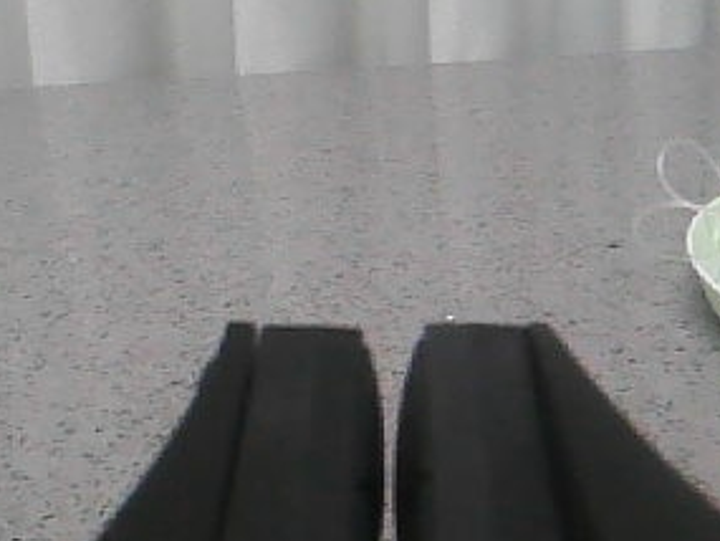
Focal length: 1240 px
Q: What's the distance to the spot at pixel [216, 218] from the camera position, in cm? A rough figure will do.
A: 54 cm
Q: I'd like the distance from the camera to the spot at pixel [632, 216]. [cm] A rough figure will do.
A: 50 cm
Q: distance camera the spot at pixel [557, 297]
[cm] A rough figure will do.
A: 44 cm
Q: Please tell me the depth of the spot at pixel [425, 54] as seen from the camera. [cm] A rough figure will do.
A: 80 cm
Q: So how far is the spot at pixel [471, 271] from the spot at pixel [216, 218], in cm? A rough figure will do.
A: 13 cm
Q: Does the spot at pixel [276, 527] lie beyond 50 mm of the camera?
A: Yes
